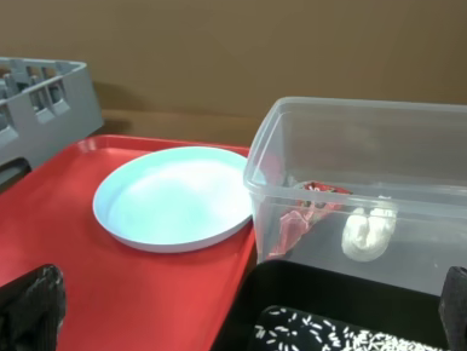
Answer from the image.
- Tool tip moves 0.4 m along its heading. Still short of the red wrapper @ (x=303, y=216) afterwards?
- no
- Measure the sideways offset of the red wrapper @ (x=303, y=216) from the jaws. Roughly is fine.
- right by 0.04 m
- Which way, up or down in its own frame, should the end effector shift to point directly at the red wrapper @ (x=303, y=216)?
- down
